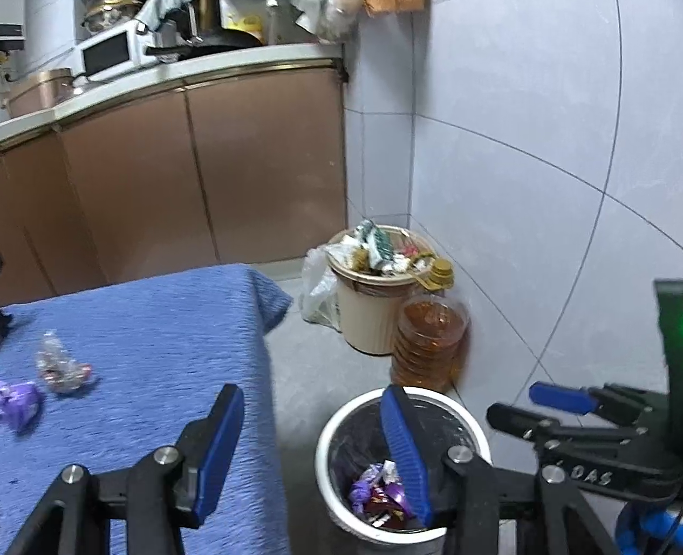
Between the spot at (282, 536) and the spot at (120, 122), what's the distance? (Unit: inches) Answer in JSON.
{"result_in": 42.0}
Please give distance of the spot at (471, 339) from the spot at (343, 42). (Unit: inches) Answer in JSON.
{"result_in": 32.2}
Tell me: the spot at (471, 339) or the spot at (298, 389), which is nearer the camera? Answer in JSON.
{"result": "spot at (471, 339)"}
